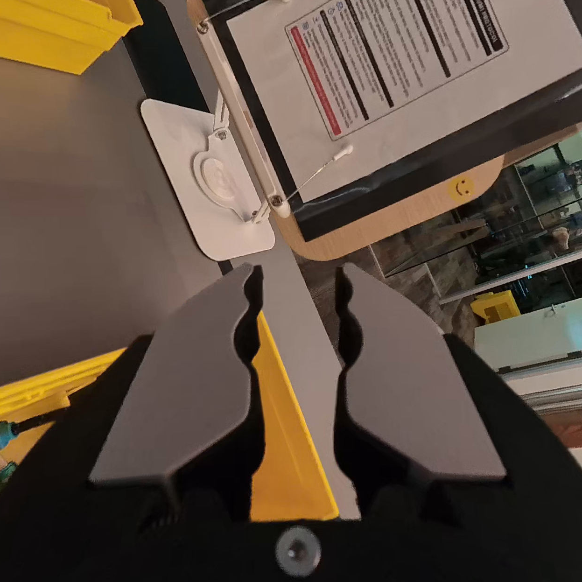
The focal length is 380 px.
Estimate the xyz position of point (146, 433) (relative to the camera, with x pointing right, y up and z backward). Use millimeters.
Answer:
(-27, -27, -71)

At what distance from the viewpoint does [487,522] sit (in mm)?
56

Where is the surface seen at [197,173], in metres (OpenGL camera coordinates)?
(-0.122, 0.157, -0.506)

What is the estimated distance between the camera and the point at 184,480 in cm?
6.5

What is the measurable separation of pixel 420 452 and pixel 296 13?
0.440 metres

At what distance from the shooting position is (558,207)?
480.2cm

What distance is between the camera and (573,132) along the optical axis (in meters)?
2.566

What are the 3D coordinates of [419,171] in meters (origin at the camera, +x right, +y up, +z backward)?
(0.129, 0.118, -0.366)

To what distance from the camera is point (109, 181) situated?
0.407 m

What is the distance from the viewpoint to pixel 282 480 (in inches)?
14.87

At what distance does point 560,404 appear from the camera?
3972 millimetres

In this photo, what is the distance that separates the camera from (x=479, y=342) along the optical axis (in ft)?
14.468

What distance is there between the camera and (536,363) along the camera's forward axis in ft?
12.008
